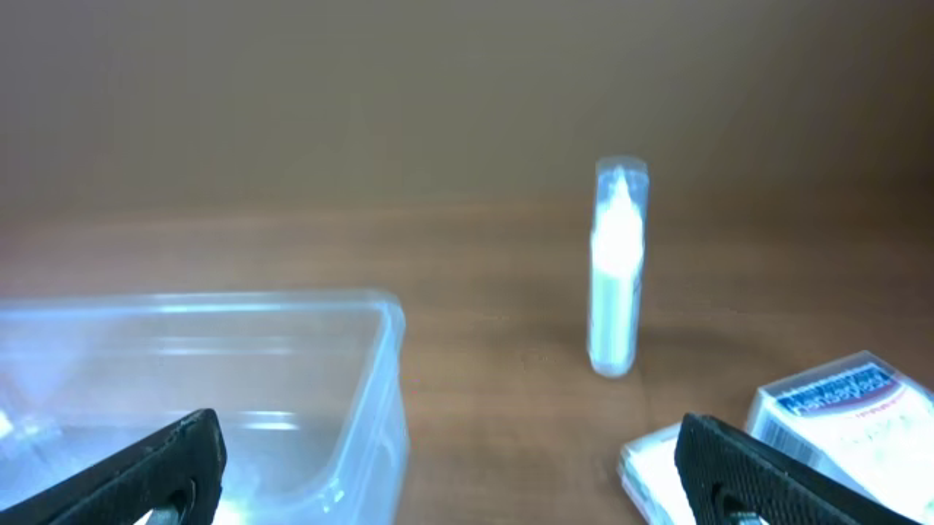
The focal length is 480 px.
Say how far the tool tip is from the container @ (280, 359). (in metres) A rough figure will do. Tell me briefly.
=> The container @ (280, 359) is located 0.24m from the end effector's fingertips.
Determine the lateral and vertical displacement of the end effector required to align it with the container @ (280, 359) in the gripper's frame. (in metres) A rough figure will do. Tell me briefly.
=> You'd move 0.12m to the left and 0.11m down.
